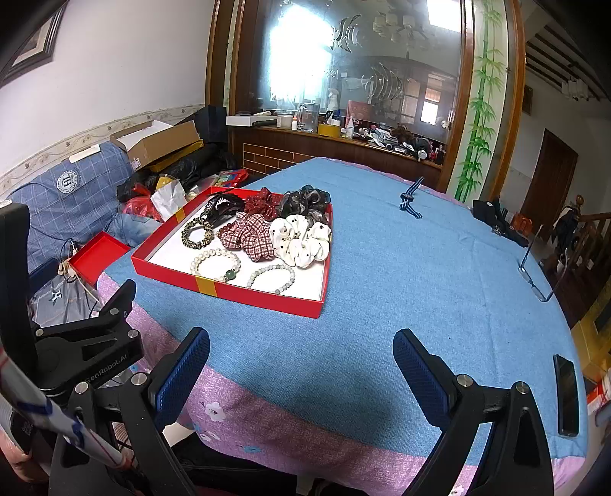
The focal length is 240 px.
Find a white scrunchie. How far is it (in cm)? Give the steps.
Location: (300, 245)
Edges: (270, 238), (328, 243)
Apparent size = √((328 - 270)² + (243 - 238)²) = 58 px
True size ≈ 8.1 cm
Depth = focal length × true size / apparent size = 240 × 8.1 / 58 = 33.5 cm
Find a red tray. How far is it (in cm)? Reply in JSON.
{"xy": [102, 250], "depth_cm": 74.0}
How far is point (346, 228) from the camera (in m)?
0.444
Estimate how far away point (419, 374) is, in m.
0.079
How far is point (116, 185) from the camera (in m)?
0.892
